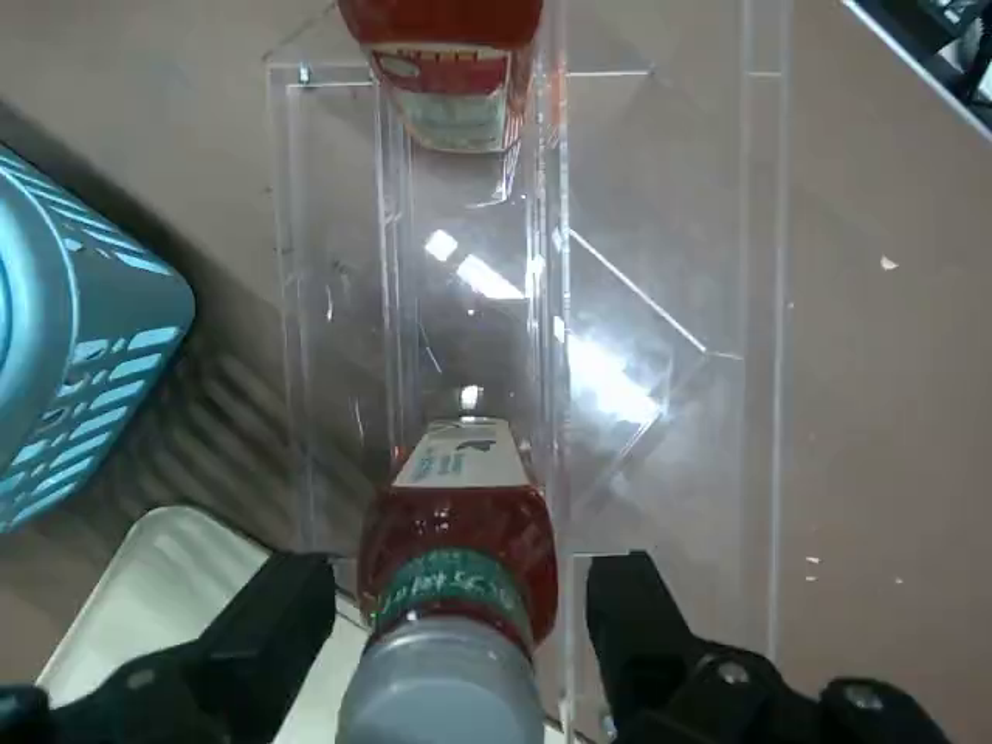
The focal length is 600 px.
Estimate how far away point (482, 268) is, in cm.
37.1
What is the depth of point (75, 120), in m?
0.360
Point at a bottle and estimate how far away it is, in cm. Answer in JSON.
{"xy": [456, 554], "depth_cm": 15.7}
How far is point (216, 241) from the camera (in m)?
0.369
